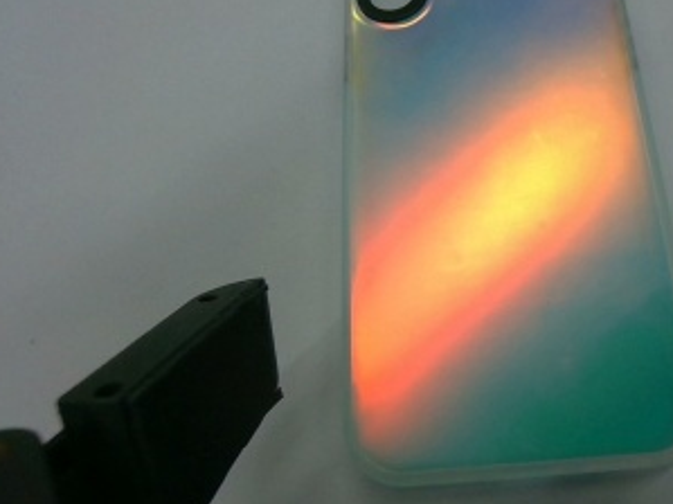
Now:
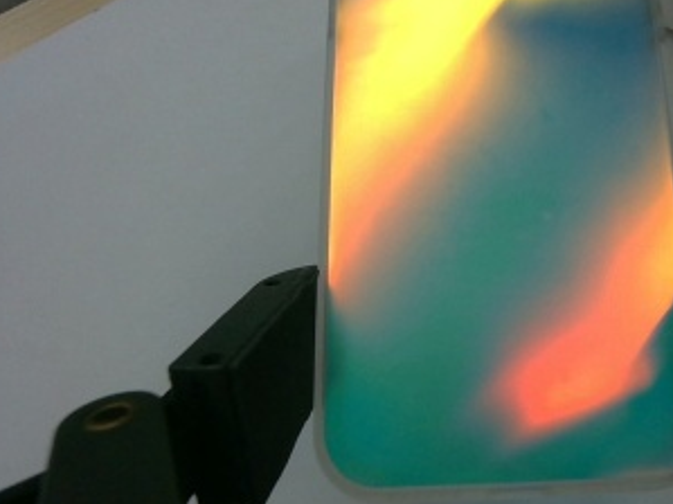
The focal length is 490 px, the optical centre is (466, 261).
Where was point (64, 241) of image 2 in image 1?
[107, 284]
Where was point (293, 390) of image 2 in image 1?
on the gripper
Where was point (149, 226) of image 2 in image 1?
[246, 270]
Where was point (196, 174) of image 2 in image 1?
[321, 170]
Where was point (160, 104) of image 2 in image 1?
[251, 16]
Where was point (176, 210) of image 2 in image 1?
[290, 242]
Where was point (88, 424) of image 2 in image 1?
on the gripper
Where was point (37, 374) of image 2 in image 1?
out of view
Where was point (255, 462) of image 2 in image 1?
on the gripper
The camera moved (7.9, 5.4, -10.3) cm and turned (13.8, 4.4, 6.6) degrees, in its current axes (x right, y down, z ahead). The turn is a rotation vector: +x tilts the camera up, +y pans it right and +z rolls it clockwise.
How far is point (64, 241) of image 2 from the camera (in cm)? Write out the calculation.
In image 1: (107, 284)
Lens distortion: small
Corrected for the turn = (107, 284) rotated by (-13.8, -4.4, -6.6) degrees = (36, 461)
Disparity in y = 461 - 241 = 220 px
Pixels from centre = 461 - 261 = 200 px
Depth = (focal length × move down - pixels from centre × move ahead) / disparity = (490 × 5.4 - 200 × (-10.3)) / 220 = (2646 - (-2060)) / 220 = 4706 / 220 = 21.4 cm
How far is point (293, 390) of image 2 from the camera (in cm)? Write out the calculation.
In image 1: it moves with the camera, so can't triangulate
Estimated depth ≈ 8.0 cm
